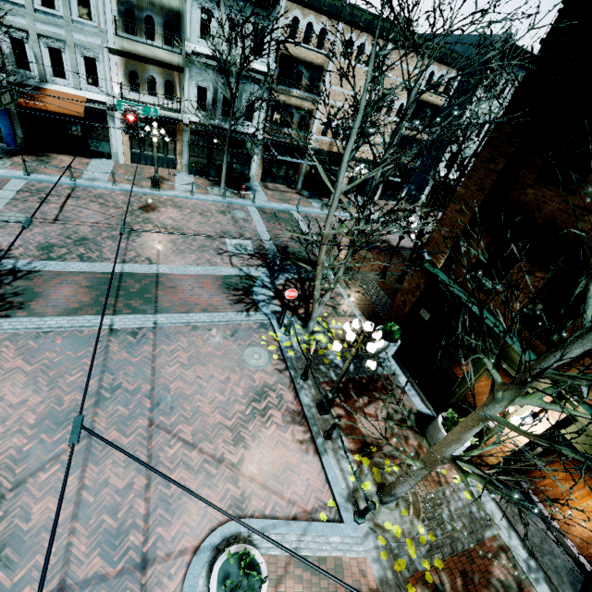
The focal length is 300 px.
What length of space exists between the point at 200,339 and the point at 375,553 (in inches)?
297

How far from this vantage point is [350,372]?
10.6 metres

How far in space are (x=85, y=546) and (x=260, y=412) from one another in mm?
4460

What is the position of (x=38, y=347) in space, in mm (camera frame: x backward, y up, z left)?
(-8531, -1480, 7425)

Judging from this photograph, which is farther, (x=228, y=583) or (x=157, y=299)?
(x=157, y=299)

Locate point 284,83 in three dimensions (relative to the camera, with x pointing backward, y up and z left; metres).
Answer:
(-20.59, 14.77, 0.80)

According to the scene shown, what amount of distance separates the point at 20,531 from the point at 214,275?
947 cm

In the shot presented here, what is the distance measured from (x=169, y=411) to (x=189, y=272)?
6.55 metres

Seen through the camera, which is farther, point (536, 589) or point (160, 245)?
point (160, 245)

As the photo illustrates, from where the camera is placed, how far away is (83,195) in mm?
15836

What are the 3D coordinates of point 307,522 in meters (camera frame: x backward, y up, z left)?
(-6.71, -5.12, -0.26)

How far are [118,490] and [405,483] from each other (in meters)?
6.32

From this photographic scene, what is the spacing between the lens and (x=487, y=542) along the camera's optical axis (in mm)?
7348

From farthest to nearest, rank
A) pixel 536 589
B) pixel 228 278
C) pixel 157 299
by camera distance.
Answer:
1. pixel 228 278
2. pixel 157 299
3. pixel 536 589

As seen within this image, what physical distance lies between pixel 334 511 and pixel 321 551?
2.99 ft

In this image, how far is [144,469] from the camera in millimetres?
6852

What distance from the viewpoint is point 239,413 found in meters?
8.49

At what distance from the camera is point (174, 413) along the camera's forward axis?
26.3ft

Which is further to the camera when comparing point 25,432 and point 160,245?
point 160,245

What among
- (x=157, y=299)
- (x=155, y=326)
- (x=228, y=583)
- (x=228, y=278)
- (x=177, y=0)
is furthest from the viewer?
(x=177, y=0)

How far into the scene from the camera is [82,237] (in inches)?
513

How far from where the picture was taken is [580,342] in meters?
3.93

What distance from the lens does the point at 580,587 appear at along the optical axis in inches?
276
